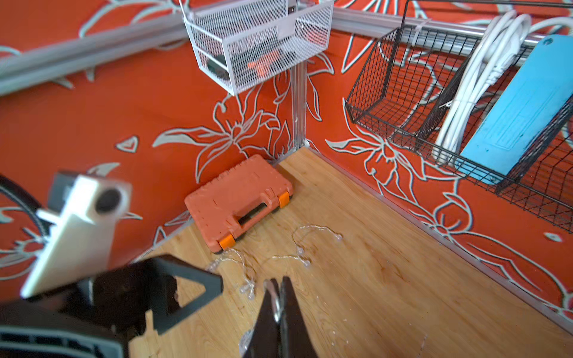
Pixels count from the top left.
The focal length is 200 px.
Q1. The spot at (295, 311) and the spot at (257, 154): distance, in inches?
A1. Roughly 25.3 in in a straight line.

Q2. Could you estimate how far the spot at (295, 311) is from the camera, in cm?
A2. It's about 7.2 cm away.

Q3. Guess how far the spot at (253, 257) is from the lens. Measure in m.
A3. About 0.509 m from the camera.

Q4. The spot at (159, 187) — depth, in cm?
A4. Depth: 52.3 cm.

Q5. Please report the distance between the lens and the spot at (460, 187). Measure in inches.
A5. Around 17.2 in.

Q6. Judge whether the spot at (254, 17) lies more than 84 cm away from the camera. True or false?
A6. False

